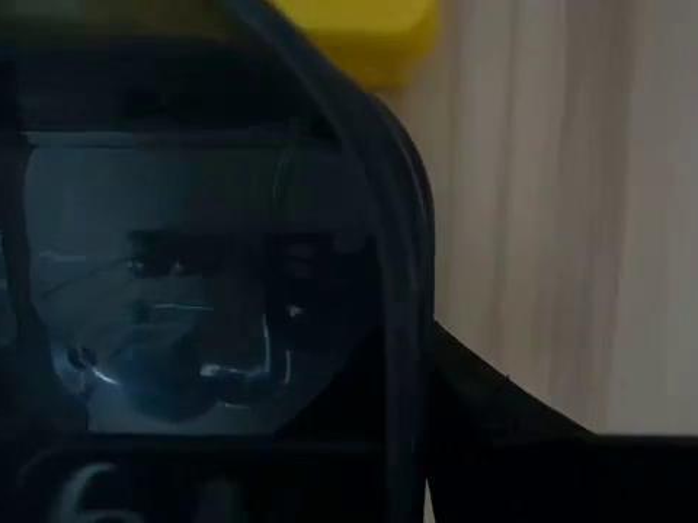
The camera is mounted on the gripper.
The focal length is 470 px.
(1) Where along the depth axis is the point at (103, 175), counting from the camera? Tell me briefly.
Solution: Close to 18.9 cm.
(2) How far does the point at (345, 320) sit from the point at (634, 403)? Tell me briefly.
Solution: Somewhere around 13.3 cm.
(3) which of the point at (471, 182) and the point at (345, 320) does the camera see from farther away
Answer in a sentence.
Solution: The point at (471, 182) lies farther out.
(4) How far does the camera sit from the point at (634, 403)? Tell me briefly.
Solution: About 19.8 cm from the camera.
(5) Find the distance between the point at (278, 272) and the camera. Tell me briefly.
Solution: Approximately 18.6 cm.
